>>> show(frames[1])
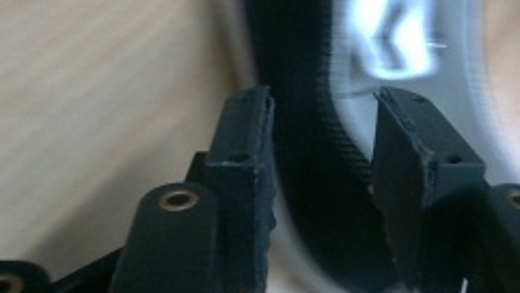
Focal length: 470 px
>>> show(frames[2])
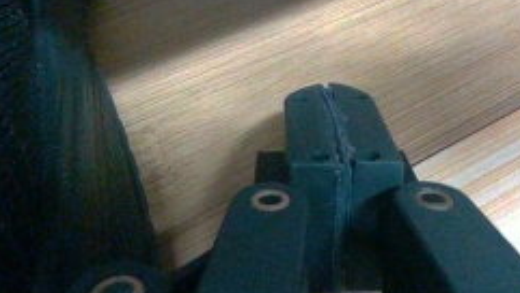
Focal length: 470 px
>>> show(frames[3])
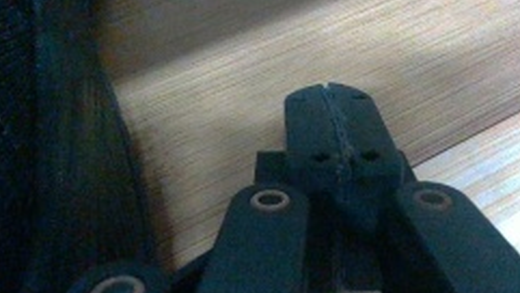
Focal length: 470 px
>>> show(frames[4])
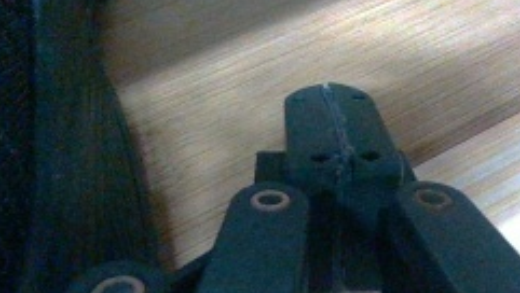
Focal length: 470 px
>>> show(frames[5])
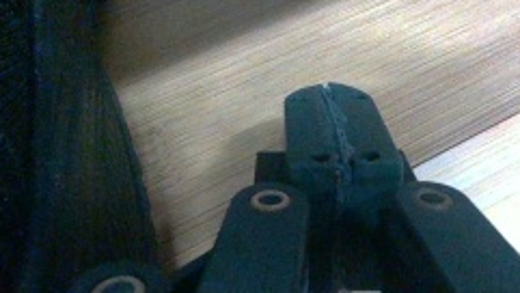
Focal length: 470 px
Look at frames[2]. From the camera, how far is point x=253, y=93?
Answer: 122 mm
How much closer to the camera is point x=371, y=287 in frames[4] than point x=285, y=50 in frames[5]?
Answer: 47 mm
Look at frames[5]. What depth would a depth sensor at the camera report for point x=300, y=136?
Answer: 80 mm
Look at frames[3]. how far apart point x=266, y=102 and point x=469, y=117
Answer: 51 mm
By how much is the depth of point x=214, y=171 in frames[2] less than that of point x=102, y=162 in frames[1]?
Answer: 59 mm
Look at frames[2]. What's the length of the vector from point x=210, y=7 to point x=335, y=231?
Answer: 86 mm
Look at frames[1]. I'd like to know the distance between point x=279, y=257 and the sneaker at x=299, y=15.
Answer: 85 mm
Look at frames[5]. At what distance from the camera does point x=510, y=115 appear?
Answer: 112 mm
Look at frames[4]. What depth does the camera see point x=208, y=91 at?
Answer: 125 mm
